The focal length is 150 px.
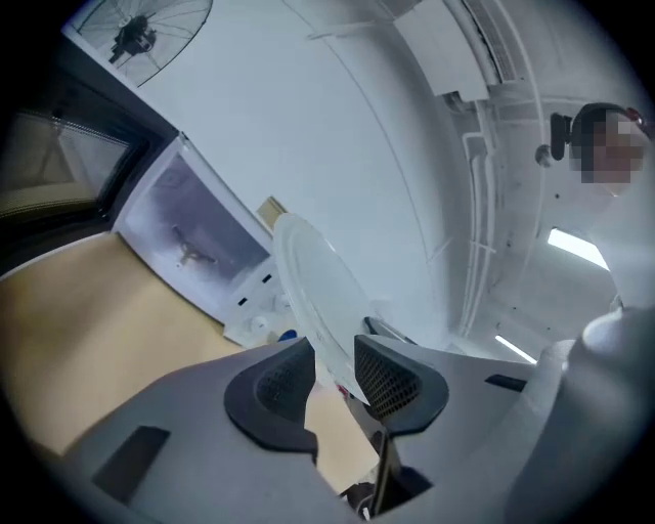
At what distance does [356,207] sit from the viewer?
118.2 cm

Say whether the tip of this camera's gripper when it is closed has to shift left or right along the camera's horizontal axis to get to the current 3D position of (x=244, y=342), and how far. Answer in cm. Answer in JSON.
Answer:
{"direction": "left", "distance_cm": 22.2}

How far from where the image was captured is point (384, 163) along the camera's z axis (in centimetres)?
113.8

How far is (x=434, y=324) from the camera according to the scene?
2868 mm

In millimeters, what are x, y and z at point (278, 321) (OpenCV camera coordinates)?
(-123, 145, 345)

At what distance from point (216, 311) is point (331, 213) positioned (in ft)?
3.211

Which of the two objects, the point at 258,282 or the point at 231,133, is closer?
the point at 258,282

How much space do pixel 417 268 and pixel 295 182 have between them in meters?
1.702

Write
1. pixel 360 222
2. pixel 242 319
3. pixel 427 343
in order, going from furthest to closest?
pixel 427 343
pixel 360 222
pixel 242 319

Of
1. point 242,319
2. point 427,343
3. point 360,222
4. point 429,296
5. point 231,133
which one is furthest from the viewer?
point 427,343

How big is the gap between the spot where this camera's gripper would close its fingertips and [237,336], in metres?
0.330

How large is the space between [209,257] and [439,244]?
238.8 centimetres

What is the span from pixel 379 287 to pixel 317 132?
59.07 inches

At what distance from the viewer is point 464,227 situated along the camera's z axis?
2.077 metres

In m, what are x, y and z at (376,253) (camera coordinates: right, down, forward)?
(0.430, -0.074, 1.431)

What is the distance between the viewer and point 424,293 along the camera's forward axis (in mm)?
2120

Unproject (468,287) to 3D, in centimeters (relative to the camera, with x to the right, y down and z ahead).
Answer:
(243.2, 46.2, 219.3)

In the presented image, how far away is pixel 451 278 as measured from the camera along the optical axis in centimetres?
243.5

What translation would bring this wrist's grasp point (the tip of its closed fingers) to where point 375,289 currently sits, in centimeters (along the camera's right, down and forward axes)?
(46.5, 24.7, 149.2)

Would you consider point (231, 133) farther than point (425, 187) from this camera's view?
No

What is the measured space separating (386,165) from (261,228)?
1.300 m

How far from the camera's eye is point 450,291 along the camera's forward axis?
2620 mm

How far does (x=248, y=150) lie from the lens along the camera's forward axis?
0.755 meters

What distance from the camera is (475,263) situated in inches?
70.48

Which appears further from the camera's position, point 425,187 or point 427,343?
point 427,343

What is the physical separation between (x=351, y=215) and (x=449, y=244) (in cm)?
182.5

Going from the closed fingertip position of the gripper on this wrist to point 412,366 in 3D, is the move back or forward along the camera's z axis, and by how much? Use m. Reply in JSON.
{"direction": "back", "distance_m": 0.055}
